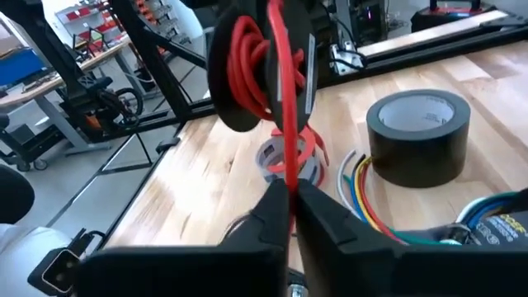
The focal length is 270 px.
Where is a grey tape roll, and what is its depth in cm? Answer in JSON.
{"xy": [418, 118], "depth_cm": 30.9}
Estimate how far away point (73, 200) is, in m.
2.116
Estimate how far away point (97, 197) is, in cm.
204.5
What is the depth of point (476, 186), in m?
0.289
